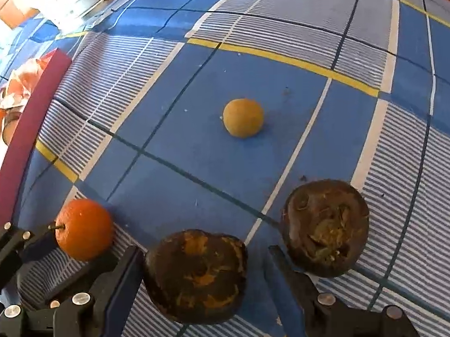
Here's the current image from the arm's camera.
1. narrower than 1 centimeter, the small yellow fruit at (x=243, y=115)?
No.
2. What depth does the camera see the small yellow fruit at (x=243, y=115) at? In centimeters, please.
13.6 centimeters.
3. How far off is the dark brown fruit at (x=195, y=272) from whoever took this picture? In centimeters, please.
9.6 centimeters.
